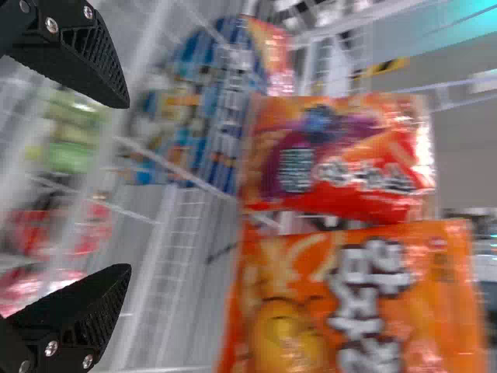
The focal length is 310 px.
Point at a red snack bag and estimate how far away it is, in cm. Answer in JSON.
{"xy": [349, 157], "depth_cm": 30.5}
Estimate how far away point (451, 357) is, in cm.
22.9
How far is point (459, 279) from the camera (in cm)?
25.2
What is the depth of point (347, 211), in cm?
30.8
